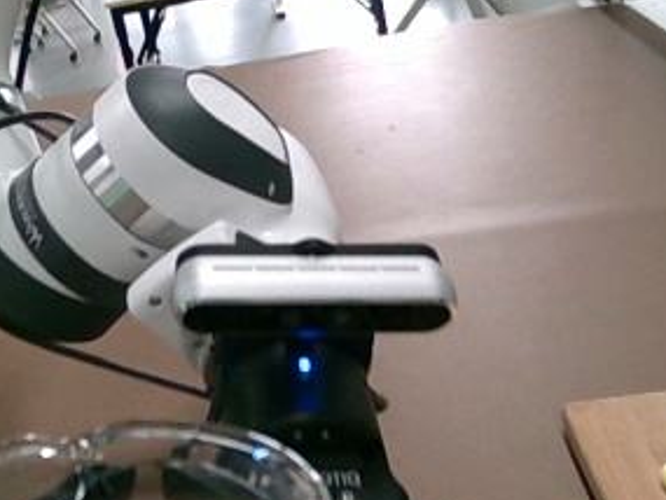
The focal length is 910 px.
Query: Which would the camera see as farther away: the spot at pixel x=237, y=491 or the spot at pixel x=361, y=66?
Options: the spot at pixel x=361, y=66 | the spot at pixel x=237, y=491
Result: the spot at pixel x=361, y=66
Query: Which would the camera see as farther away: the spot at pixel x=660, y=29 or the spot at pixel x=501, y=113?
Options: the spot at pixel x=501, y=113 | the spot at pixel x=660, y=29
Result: the spot at pixel x=660, y=29
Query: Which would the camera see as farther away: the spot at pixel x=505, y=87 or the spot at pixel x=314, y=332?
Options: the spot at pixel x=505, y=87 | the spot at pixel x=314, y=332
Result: the spot at pixel x=505, y=87
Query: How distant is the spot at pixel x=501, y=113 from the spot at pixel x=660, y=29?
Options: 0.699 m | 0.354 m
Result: 0.354 m
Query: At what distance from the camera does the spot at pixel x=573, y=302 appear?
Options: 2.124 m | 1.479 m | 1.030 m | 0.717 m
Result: 0.717 m
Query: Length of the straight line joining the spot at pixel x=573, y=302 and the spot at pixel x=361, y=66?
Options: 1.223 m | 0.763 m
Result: 0.763 m
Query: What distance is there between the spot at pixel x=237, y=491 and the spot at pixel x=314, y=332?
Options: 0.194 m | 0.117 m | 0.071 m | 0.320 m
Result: 0.194 m
